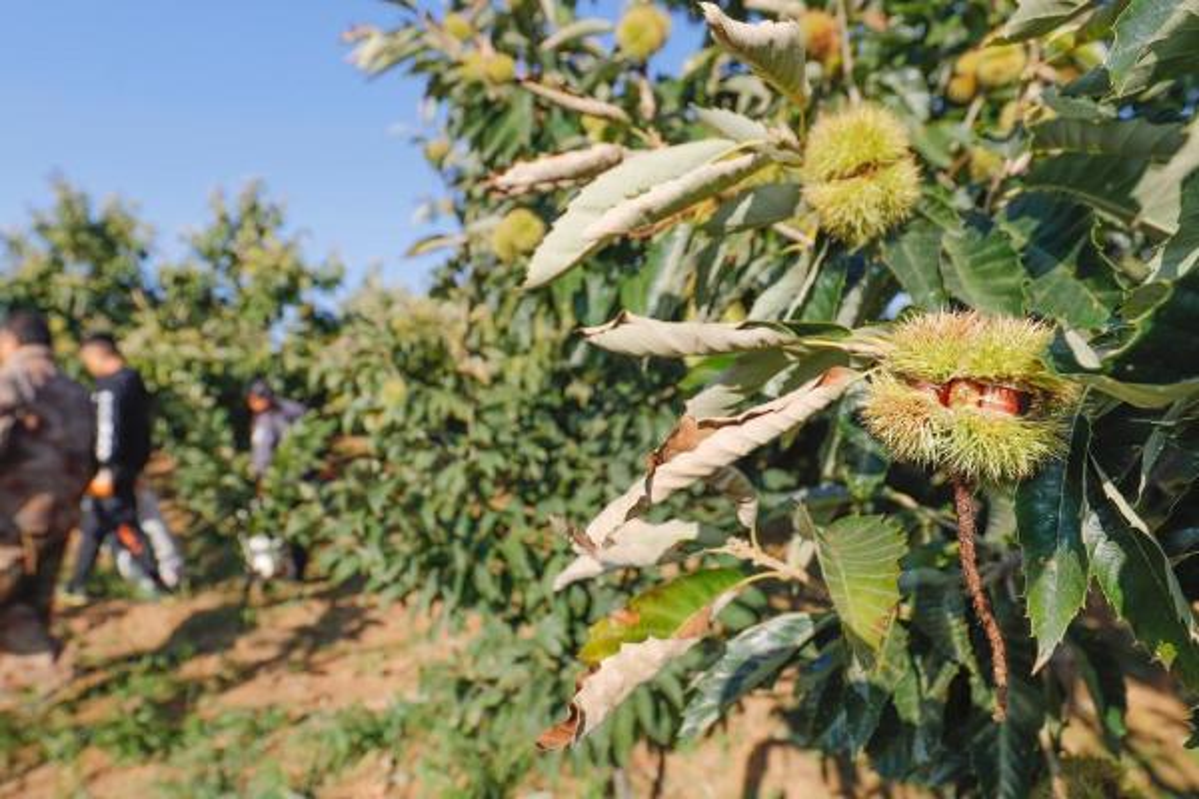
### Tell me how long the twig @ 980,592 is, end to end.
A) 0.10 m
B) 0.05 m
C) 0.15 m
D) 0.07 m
A

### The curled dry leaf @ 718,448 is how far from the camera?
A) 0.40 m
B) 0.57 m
A

